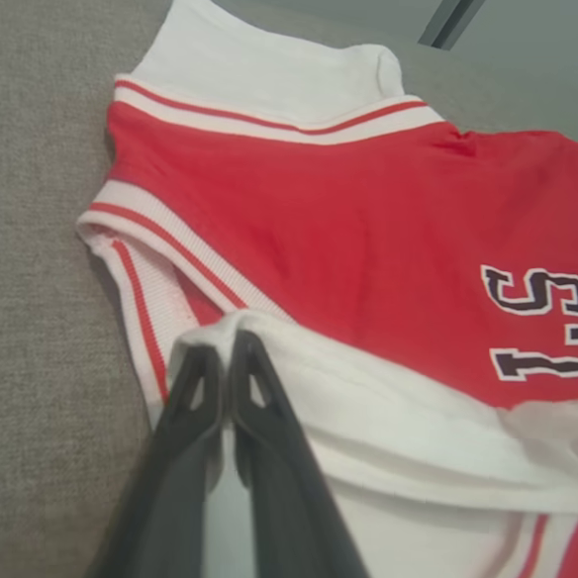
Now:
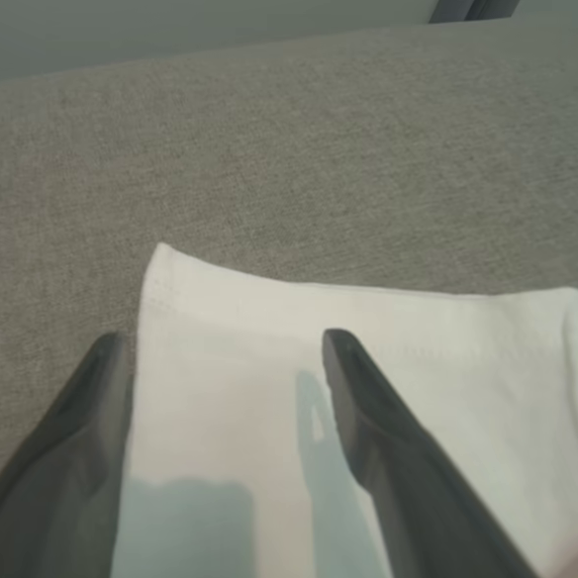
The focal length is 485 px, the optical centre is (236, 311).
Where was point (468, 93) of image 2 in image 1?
[438, 62]
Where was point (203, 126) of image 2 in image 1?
[288, 24]
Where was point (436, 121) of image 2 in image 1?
[419, 65]
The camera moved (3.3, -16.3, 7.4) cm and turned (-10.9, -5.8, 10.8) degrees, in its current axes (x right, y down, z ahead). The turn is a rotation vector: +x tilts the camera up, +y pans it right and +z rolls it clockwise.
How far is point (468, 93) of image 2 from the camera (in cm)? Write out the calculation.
Same point in image 1: (438, 62)
Lens distortion: small
Corrected for the turn = (438, 62) rotated by (10.9, 5.8, -10.8) degrees = (461, -133)
Shift in y = -133 - 93 = -226 px
Pixels from centre = -133 - 311 = -444 px
Depth = (focal length * move down - pixels from centre * move ahead) / shift = (485 * (-16.3) - (-444) * 7.4) / (-226) = (-7905.5 - (-3285.6)) / (-226) = -4619.9 / (-226) = 20.4 cm
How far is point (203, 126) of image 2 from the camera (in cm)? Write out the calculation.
Same point in image 1: (288, 24)
Lens distortion: small
Corrected for the turn = (288, 24) rotated by (10.9, 5.8, -10.8) degrees = (276, -133)
Shift in y = -133 - 126 = -259 px
Pixels from centre = -133 - 311 = -444 px
Depth = (focal length * move down - pixels from centre * move ahead) / shift = (485 * (-16.3) - (-444) * 7.4) / (-259) = (-7905.5 - (-3285.6)) / (-259) = -4619.9 / (-259) = 17.8 cm
